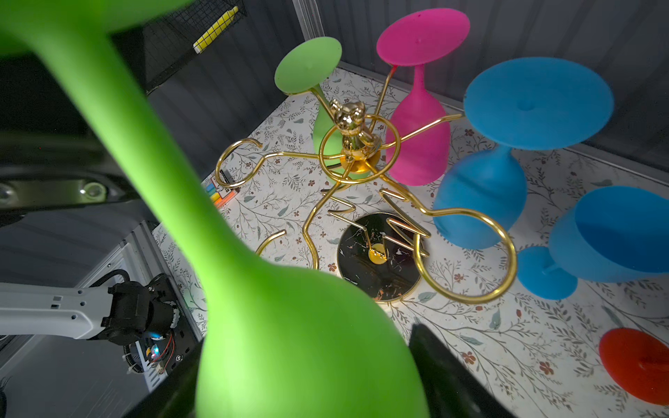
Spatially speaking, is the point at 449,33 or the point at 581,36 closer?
the point at 449,33

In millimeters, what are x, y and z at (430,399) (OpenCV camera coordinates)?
(29, 49, 62)

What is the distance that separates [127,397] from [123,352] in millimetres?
81

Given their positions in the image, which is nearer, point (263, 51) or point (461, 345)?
point (461, 345)

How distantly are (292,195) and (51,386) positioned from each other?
678mm

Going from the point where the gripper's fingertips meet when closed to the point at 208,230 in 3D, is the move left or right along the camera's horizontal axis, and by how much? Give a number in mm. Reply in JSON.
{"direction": "left", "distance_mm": 21}

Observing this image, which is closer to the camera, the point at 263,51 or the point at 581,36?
the point at 581,36

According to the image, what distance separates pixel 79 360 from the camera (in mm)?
536

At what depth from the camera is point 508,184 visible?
0.671 ft

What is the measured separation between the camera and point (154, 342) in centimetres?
48.6

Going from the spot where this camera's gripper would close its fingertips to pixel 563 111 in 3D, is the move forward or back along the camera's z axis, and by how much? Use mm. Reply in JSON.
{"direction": "forward", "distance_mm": 49}

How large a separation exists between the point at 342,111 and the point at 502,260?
0.383m

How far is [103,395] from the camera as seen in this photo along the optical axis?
0.481 meters

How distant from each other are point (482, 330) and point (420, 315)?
0.085 m

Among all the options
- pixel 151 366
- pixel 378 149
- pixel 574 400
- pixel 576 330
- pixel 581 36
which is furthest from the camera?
pixel 151 366

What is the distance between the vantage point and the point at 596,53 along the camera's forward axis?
350 millimetres

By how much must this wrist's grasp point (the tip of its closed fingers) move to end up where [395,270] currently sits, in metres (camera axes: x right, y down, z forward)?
(0.127, 0.056, 0.308)

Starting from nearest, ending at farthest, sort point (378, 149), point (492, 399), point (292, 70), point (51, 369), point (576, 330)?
1. point (492, 399)
2. point (378, 149)
3. point (292, 70)
4. point (576, 330)
5. point (51, 369)

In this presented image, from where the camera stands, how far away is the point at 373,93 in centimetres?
63.4

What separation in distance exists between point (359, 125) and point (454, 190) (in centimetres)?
13.1

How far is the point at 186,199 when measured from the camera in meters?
0.044

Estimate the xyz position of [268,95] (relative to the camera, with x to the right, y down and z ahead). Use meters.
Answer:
(-0.171, -0.327, 0.756)

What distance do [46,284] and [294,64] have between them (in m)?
0.817

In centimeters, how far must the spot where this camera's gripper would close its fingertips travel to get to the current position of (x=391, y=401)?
4.5

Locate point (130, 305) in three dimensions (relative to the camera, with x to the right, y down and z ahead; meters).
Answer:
(-0.330, 0.164, 0.404)

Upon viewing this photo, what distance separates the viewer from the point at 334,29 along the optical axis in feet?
2.293

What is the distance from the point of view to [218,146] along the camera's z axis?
2.366 feet
